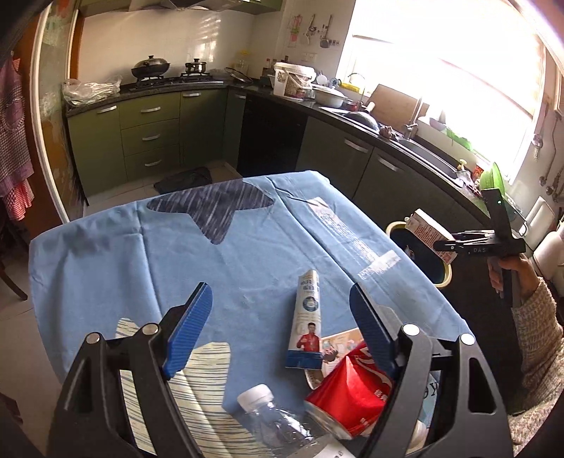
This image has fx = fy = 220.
Question: At what distance from the camera does the printed card near <340, 345> appear? [centimetres] A rough figure will do.
Answer: Roughly 22 cm from the viewpoint.

Question: is the camera less than 19 cm away from the blue tablecloth near <141, 254>
Answer: No

Question: How far away does the sink near <423, 152> sit from the point where this was shot? [centimetres] A rough figure will do.
Answer: The camera is 97 cm from the sink near <423, 152>.

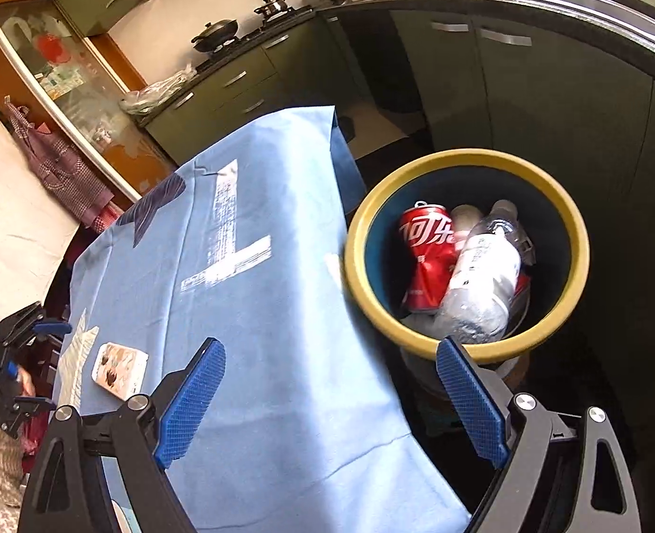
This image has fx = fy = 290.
Question: At what distance from the camera does the can near <427, 256> appear? [centimetres] A rough figure will do.
Answer: Roughly 28 cm from the viewpoint.

Question: is the camera less than 66 cm away from the spot at <151, 76>
Answer: No

Question: How far away does the bin near <467, 332> sit from the point where this was shot? [centimetres] A rough figure will do.
Answer: The camera is 21 cm from the bin near <467, 332>.

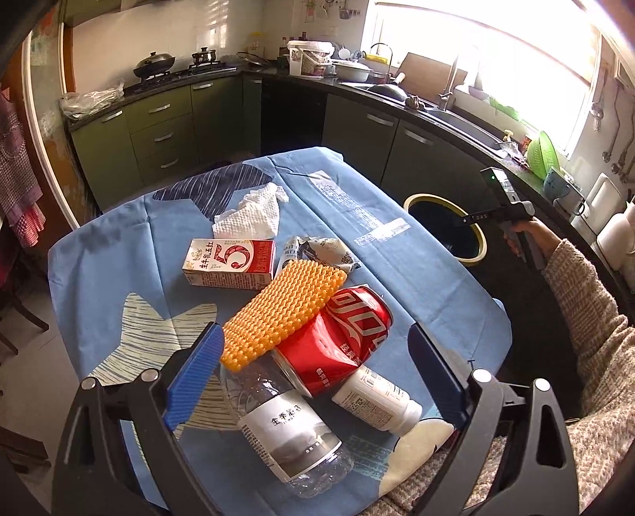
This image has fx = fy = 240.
Question: At what distance from the camera does the white paper towel near <250, 216> appear? [centimetres] A rough figure will do.
Answer: Roughly 33 cm from the viewpoint.

Question: is the camera less than 50 cm away from the red-and-white milk carton near <230, 264>
Answer: Yes

Question: How far away does the spot at <314, 54> sit from the point where this was shot? [centimetres] A rough figure will do.
Answer: The camera is 92 cm from the spot at <314, 54>.

